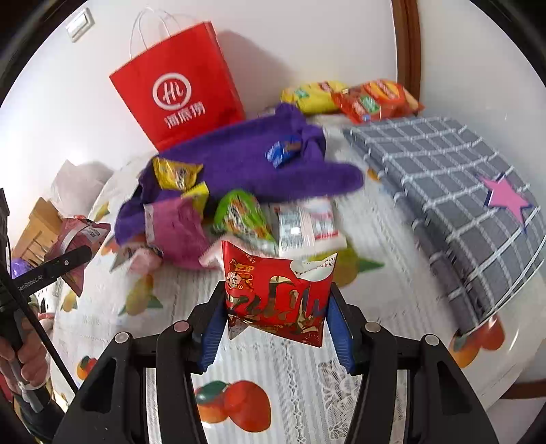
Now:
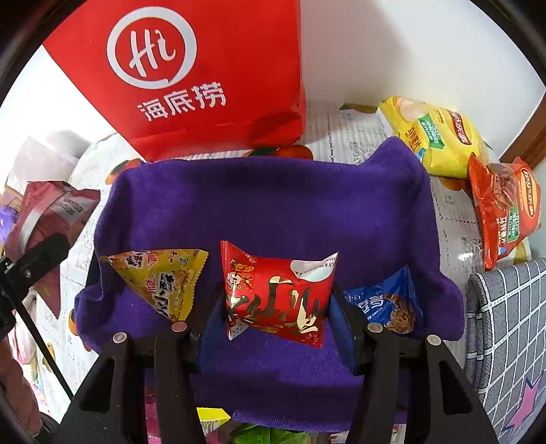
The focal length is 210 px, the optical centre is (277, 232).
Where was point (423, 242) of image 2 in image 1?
[296, 124]
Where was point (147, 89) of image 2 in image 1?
[171, 110]
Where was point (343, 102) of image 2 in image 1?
[264, 107]
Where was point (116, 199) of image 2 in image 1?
[151, 166]
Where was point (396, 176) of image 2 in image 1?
[281, 113]
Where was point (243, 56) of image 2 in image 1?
[208, 89]
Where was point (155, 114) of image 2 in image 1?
[173, 123]
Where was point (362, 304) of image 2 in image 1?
[271, 148]
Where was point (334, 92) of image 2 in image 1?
[259, 103]
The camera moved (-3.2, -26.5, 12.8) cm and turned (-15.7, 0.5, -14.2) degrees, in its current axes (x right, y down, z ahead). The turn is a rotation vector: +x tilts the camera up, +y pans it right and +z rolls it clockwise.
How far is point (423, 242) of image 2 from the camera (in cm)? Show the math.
In image 1: (296, 124)
Lens distortion: too large to triangulate
Depth ≈ 14.1 cm
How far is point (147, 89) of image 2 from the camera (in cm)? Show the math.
In image 1: (171, 110)
Lens distortion: too large to triangulate
Depth ≈ 13.0 cm
